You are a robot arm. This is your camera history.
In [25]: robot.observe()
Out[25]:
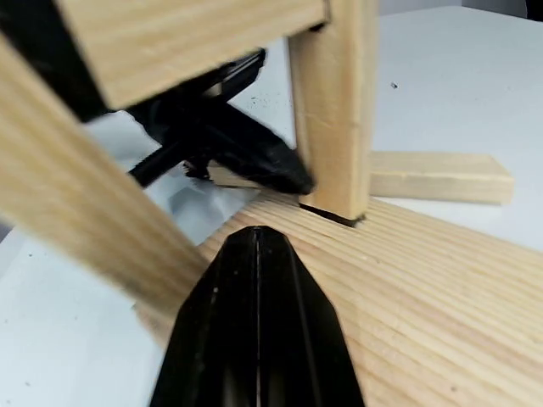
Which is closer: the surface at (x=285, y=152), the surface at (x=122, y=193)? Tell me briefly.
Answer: Should be the surface at (x=122, y=193).
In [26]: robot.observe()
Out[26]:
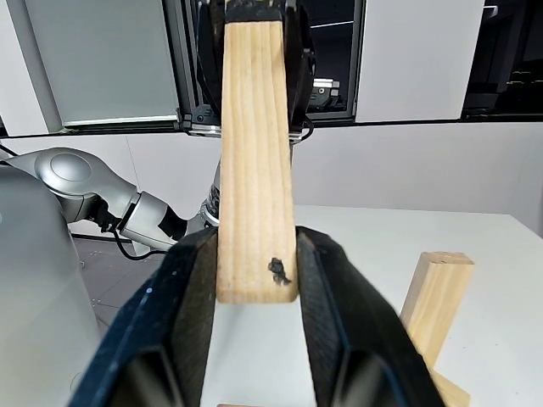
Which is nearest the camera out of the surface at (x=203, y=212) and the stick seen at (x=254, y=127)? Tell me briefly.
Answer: The stick seen at (x=254, y=127) is closer.
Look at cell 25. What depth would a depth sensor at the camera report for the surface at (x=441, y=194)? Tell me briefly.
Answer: Approximately 17.6 centimeters.
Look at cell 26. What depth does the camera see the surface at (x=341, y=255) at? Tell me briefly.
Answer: The depth is 7.3 centimeters.
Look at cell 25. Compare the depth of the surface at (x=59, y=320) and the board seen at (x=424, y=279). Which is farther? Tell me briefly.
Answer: My answer is the surface at (x=59, y=320).
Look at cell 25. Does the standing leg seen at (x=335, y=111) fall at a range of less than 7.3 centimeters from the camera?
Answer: no
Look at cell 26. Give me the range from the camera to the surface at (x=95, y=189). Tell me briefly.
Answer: 32.7 centimeters, roughly.
